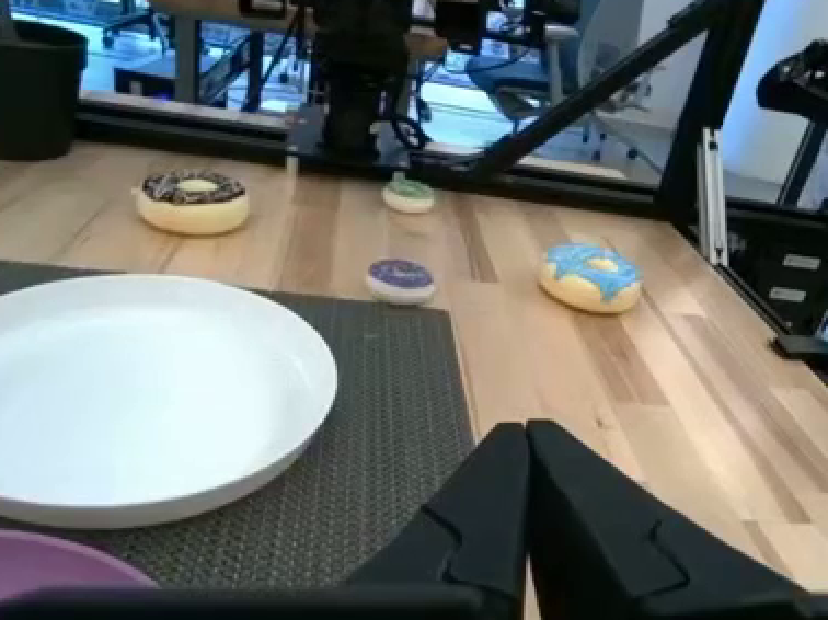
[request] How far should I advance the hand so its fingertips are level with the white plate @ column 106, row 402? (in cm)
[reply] 21.8 centimeters
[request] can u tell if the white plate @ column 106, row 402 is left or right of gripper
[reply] left
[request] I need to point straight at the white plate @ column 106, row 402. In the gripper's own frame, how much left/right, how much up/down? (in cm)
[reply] left 18.7 centimeters, down 9.5 centimeters
